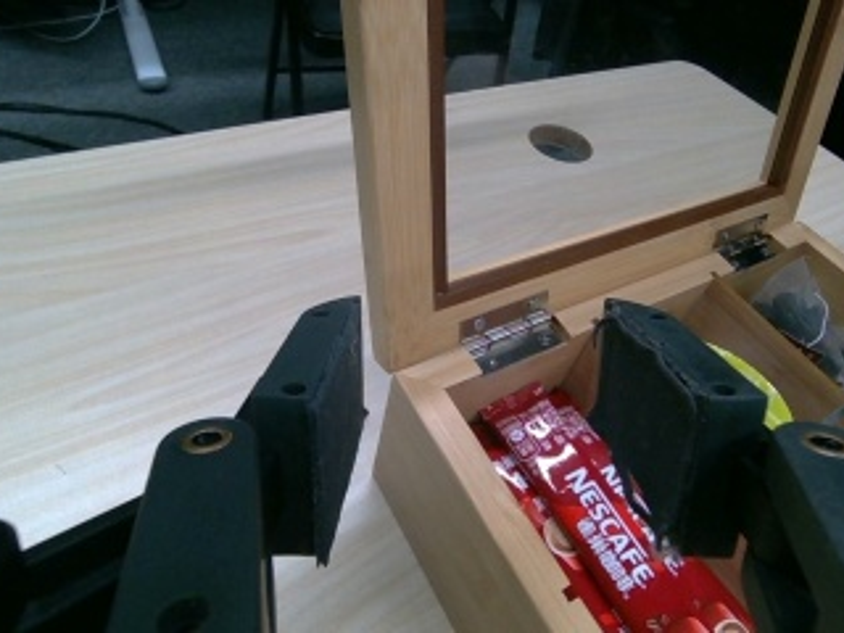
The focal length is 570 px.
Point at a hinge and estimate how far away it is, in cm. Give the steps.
Position in the image: (510, 333)
Edge pixels: (500, 310), (519, 356)
Span in the image = √((519 − 500)² + (356 − 310)²) = 50 px
Actual span ≈ 1.7 cm
Distance = focal length × actual span / span in the image = 570 × 1.7 / 50 = 19.4 cm
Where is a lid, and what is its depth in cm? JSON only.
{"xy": [600, 164], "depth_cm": 20.9}
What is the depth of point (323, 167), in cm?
36.6
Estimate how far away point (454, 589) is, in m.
0.192
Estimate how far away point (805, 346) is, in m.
0.233
